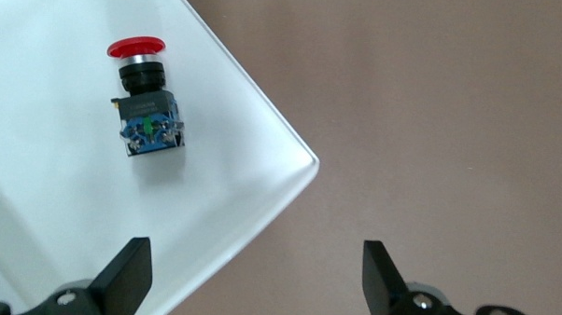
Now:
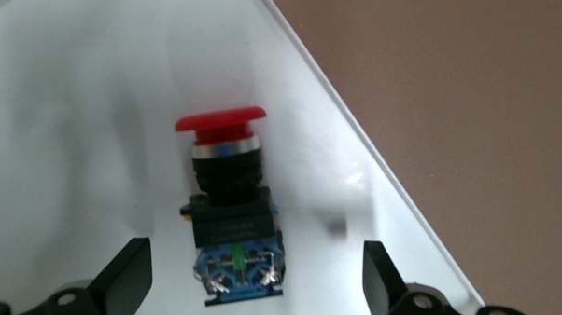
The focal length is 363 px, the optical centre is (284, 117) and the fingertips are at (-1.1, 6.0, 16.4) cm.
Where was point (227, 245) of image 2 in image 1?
[140, 118]
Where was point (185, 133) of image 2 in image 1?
[113, 54]
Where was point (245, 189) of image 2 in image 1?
[151, 85]
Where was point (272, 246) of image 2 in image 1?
[168, 117]
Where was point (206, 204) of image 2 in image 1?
[127, 100]
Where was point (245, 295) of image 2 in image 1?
[152, 148]
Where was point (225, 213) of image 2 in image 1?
[137, 98]
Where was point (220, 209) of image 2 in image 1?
[134, 96]
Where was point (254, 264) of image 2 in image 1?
[157, 129]
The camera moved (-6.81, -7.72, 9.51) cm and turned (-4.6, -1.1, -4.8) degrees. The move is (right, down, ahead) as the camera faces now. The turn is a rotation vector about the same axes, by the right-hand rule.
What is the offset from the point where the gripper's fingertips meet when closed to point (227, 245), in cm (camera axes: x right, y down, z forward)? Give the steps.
Same point in image 1: (140, 118)
Lens distortion: small
With the camera's turn undone = (140, 118) rotated by (4.6, 1.1, 4.8) degrees = (149, 77)
Shift in y = 77 − 245 = -168 px
Pixels from centre = 77 − 117 = -40 px
Depth = (focal length × move down − pixels from centre × move ahead) ÷ shift = (363 × (-7.72) − (-40) × 9.51) ÷ (-168) = (-2802.36 − (-380.4)) ÷ (-168) = -2421.96 ÷ (-168) = 14.4 cm
Right of the camera = (x − centre x) × depth ÷ focal length = (227 − 284) × 14.4 ÷ 363 = -2.3 cm
Down from the camera = (y − centre y) × depth ÷ focal length = (245 − 117) × 14.4 ÷ 363 = 5.1 cm
From the fingertips = (right, down, depth) − fingertips = (-2.3, 5.1, 14.4) − (-1.1, 6.0, 16.4) = (-1.2, -0.9, -2.0) cm
Between the fingers? maybe
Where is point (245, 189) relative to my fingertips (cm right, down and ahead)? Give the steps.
Same point in image 1: (151, 85)
Lens distortion: small
With the camera's turn undone = (151, 85) rotated by (4.6, 1.1, 4.8) degrees = (162, 45)
Shift in y = 45 − 189 = -144 px
Pixels from centre = 45 − 117 = -72 px
Depth = (focal length × move down − pixels from centre × move ahead) ÷ shift = (363 × (-7.72) − (-72) × 9.51) ÷ (-144) = (-2802.36 − (-684.72)) ÷ (-144) = -2117.64 ÷ (-144) = 14.7 cm
Right of the camera = (x − centre x) × depth ÷ focal length = (245 − 284) × 14.7 ÷ 363 = -1.6 cm
Down from the camera = (y − centre y) × depth ÷ focal length = (189 − 117) × 14.7 ÷ 363 = 2.9 cm
From the fingertips = (right, down, depth) − fingertips = (-1.6, 2.9, 14.7) − (-1.1, 6.0, 16.4) = (-0.5, -3.1, -1.7) cm
Between the fingers? no
